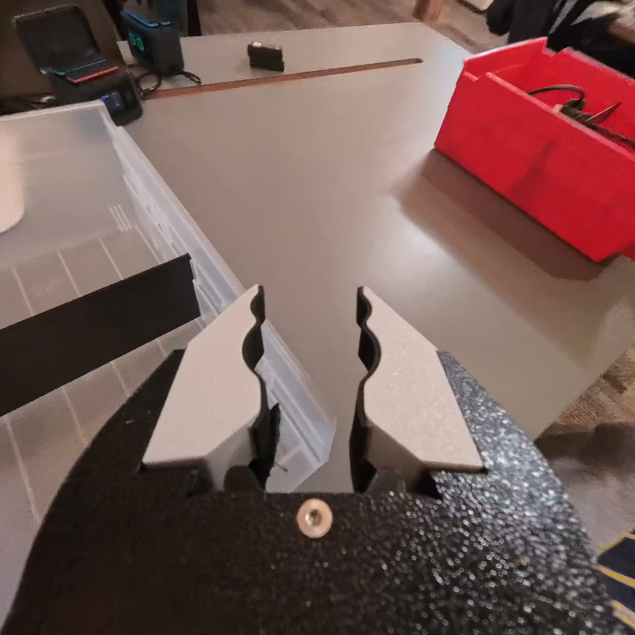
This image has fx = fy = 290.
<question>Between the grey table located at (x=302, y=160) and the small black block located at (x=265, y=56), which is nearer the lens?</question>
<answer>the grey table</answer>
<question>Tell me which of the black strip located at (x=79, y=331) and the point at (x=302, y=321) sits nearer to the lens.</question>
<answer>the black strip located at (x=79, y=331)</answer>
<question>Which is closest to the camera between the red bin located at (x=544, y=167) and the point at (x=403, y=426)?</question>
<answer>the point at (x=403, y=426)</answer>
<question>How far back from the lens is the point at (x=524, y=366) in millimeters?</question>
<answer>275 millimetres</answer>
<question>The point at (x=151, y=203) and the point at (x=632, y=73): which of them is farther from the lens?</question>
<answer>the point at (x=632, y=73)</answer>
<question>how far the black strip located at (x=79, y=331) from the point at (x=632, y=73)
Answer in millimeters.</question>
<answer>2166 millimetres</answer>
